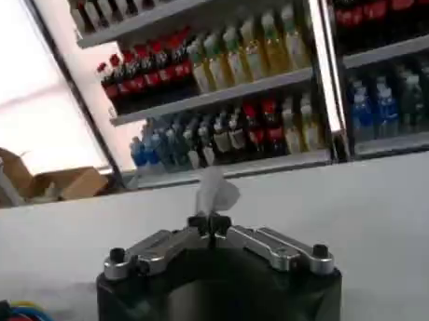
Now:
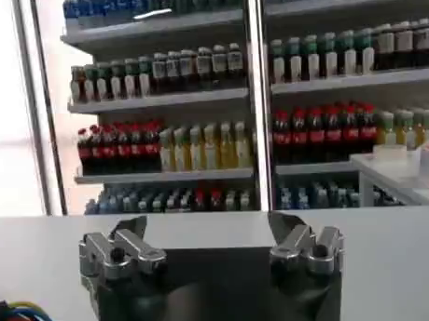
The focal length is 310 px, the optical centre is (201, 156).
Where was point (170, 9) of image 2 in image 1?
out of view
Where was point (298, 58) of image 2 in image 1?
out of view
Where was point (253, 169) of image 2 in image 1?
[312, 68]
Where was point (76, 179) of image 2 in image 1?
[113, 121]
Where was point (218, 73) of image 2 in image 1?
out of view
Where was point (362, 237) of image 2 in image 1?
out of view
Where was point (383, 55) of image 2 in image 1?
out of view
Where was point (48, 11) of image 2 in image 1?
out of view
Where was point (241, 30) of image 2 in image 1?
out of view
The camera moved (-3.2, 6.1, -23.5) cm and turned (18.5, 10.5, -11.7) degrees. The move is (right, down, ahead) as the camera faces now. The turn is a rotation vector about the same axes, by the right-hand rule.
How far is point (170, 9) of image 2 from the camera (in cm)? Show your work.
Same point in image 1: out of view, so can't triangulate
Depth ≈ 142.7 cm
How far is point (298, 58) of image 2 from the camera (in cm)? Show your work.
Same point in image 1: out of view, so can't triangulate
Depth ≈ 131.3 cm
